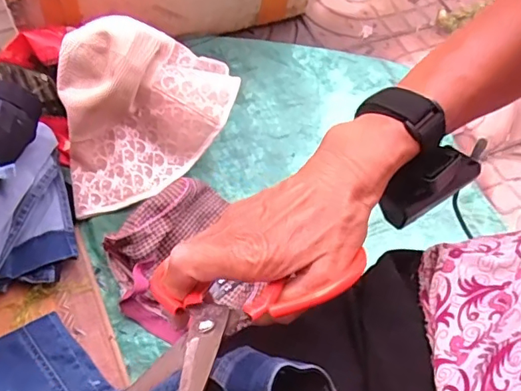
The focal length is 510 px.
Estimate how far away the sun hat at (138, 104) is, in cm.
74.8
